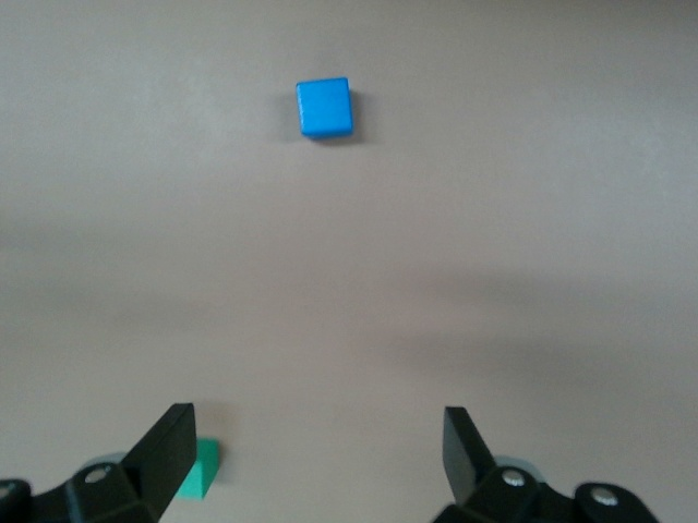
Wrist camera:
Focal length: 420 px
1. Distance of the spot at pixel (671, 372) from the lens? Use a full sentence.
The spot at pixel (671, 372) is at a depth of 497mm.
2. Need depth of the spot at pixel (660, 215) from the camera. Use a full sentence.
From the viewpoint of this photo, the spot at pixel (660, 215) is 461mm away.
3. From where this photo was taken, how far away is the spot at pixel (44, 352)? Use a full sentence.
The camera's distance to the spot at pixel (44, 352) comes out to 522mm.
